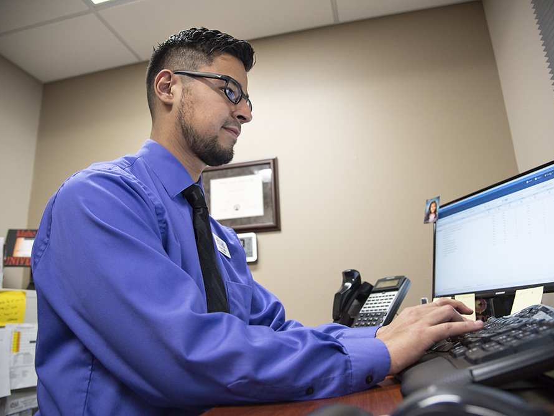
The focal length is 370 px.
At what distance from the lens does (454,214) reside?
1.19 m

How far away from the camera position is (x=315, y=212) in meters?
1.92

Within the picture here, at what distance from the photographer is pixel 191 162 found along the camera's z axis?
1038 millimetres

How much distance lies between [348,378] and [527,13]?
1.66 metres

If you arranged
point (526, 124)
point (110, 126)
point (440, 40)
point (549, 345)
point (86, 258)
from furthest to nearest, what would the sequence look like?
point (110, 126) → point (440, 40) → point (526, 124) → point (86, 258) → point (549, 345)

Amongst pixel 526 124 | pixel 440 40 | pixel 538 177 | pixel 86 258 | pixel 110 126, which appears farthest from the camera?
pixel 110 126

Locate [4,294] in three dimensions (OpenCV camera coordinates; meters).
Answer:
(-1.24, 0.39, 1.66)

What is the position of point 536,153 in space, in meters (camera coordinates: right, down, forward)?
(1.07, -0.22, 1.51)

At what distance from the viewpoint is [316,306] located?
5.93 feet

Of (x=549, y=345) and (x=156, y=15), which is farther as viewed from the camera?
(x=156, y=15)

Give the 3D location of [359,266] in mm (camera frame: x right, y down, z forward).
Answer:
(403, 288, 1792)

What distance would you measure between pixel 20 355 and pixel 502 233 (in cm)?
196

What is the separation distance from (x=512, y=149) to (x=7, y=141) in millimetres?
2855

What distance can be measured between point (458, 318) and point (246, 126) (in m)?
1.68

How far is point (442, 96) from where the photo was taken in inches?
74.0

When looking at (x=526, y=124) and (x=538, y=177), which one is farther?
(x=526, y=124)

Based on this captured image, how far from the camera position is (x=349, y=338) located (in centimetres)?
70

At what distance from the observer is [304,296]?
6.01 ft

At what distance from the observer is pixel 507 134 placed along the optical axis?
1.75m

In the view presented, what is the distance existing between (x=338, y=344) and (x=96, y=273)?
0.38 metres

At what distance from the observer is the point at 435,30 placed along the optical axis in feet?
6.46

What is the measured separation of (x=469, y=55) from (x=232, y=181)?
1406mm

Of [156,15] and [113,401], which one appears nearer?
[113,401]
